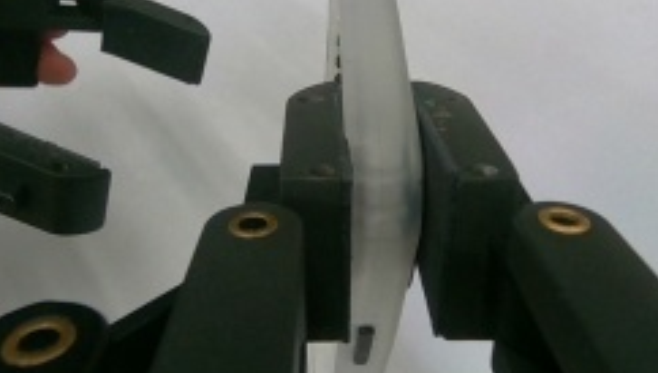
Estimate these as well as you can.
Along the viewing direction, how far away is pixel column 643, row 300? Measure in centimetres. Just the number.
5.9
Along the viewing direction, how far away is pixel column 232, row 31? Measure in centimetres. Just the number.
33.4
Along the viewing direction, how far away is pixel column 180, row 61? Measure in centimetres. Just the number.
21.5
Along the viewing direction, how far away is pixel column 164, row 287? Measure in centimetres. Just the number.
27.8
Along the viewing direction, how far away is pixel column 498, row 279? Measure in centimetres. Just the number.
8.0
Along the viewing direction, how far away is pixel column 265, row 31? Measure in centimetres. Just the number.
32.6
